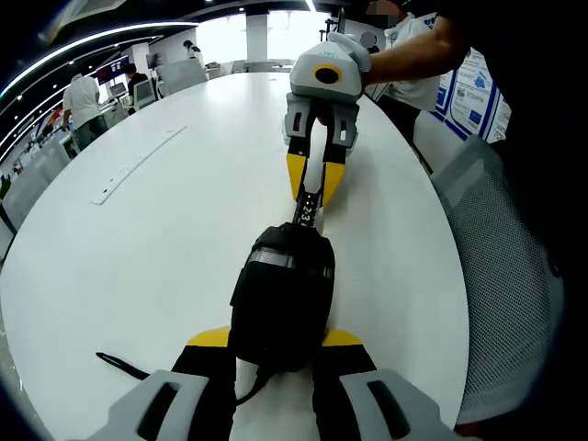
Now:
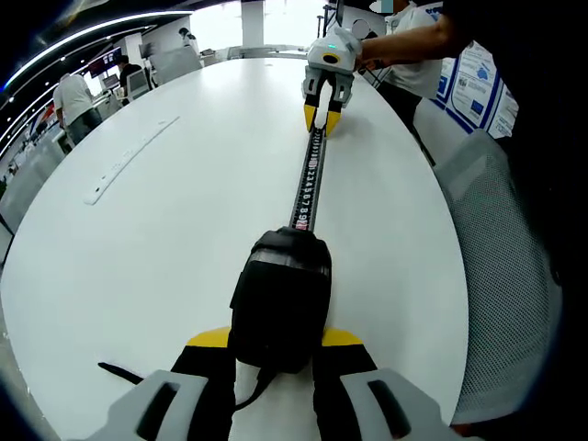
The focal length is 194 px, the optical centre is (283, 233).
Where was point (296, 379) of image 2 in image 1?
[295, 379]
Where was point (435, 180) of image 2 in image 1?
[431, 187]
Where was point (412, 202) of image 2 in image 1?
[408, 208]
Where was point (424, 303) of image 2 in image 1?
[422, 303]
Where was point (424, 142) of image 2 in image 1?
[423, 153]
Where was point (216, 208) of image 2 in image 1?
[220, 211]
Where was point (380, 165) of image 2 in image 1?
[378, 174]
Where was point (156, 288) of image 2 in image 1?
[160, 284]
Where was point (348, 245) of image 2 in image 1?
[347, 247]
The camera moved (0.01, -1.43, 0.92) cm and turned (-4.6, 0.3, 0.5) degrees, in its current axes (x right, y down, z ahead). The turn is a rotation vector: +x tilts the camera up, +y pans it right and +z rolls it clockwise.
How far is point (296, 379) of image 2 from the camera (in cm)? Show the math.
Match in image 1: (295, 379)
Lens distortion: too large to triangulate
Depth by eye ≈ 12.4 cm
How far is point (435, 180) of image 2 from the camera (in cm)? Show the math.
Match in image 1: (431, 187)
Lens distortion: too large to triangulate
Depth by eye ≈ 27.5 cm
